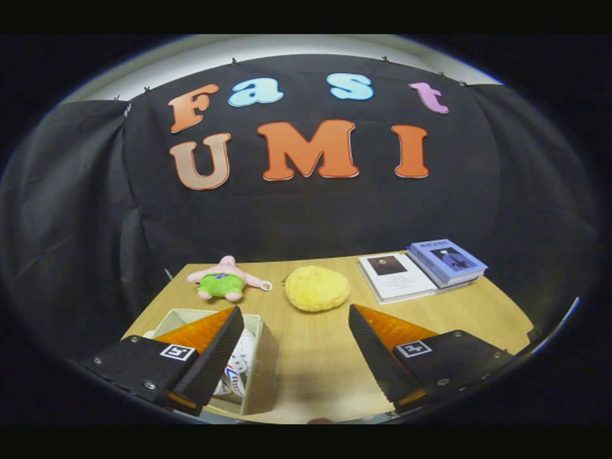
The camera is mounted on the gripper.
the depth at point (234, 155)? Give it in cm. I'd say 70 centimeters.
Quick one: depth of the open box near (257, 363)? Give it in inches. 9 inches from the camera.
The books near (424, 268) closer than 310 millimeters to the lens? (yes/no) no
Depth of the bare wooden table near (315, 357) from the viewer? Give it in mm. Close to 356 millimeters.
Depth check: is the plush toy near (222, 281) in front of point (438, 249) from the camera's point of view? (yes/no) yes
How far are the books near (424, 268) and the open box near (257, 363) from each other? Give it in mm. I get 581 millimeters.
